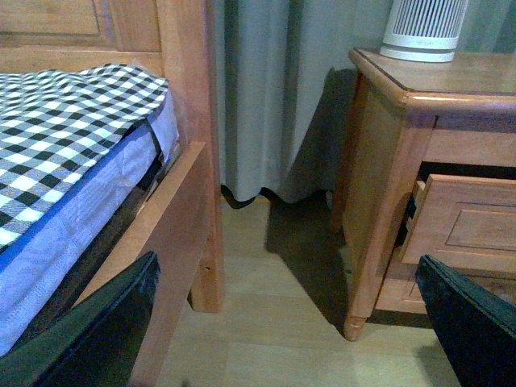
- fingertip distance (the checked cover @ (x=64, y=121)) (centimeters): 25
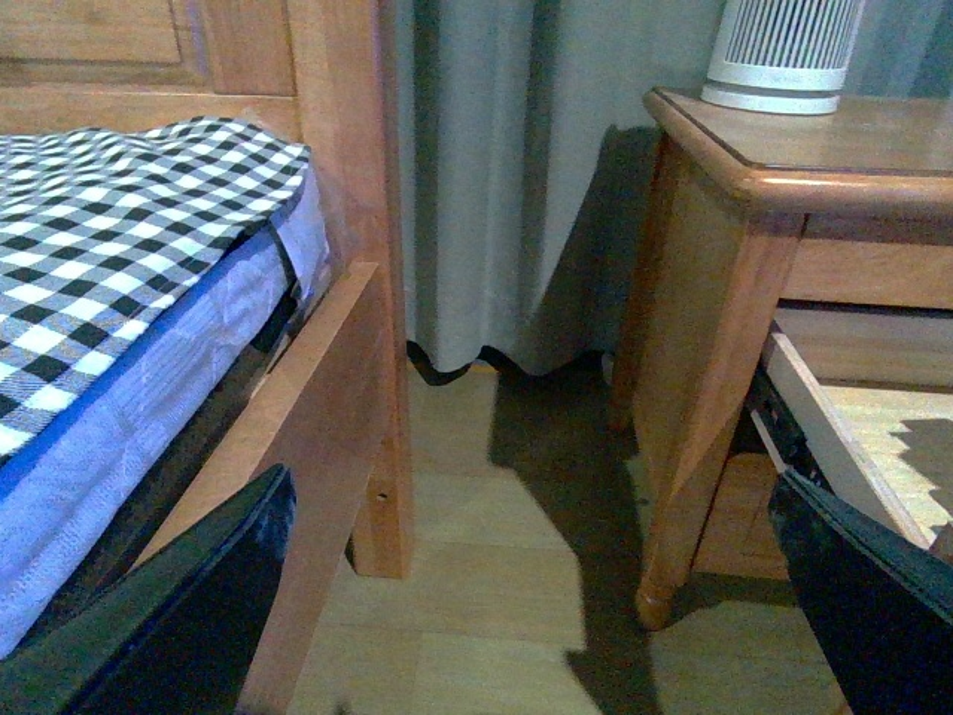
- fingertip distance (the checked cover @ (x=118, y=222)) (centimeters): 25
